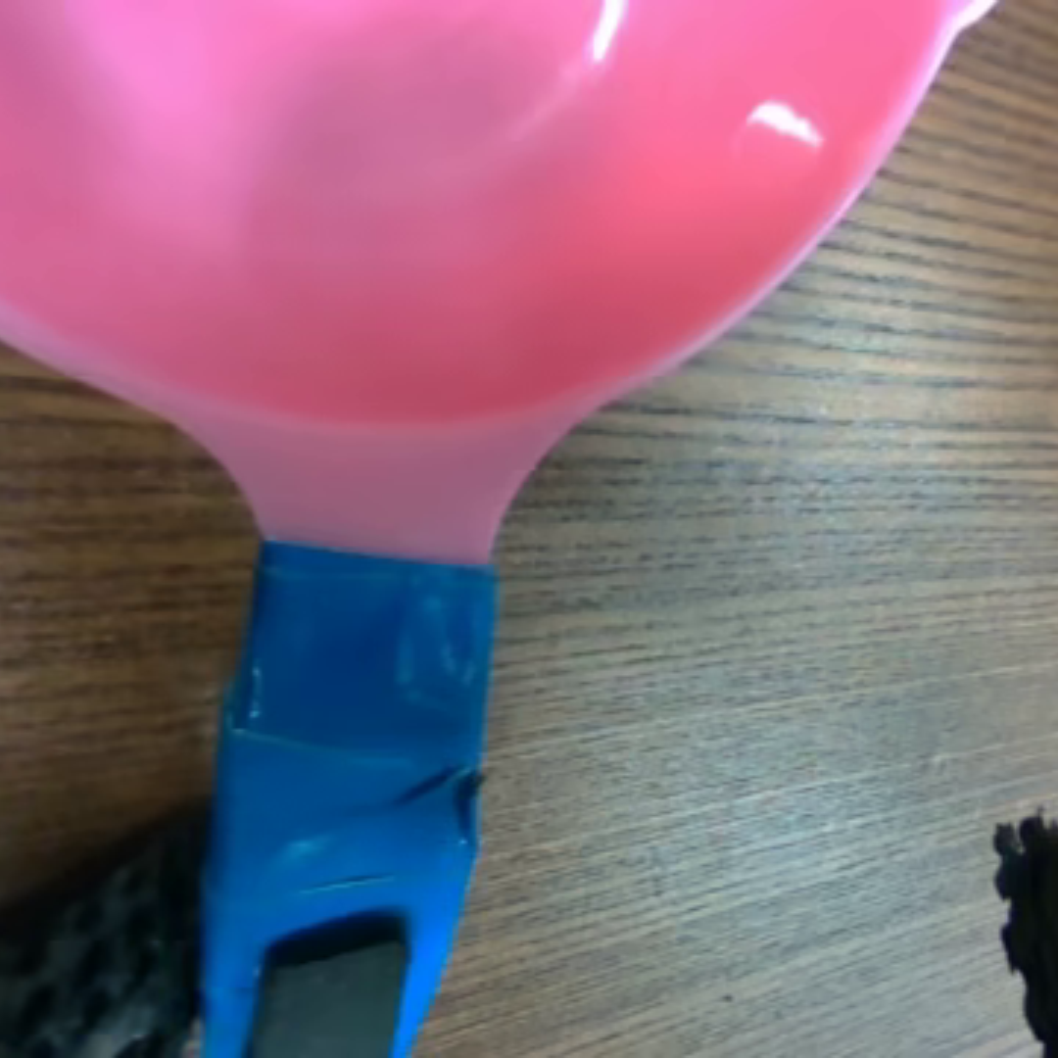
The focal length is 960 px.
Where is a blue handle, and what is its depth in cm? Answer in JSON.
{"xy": [345, 812], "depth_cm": 7.5}
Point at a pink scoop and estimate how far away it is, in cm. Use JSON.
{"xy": [365, 224], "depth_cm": 7.7}
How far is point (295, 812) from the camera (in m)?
0.073
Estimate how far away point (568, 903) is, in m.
0.126
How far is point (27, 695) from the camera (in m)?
0.085
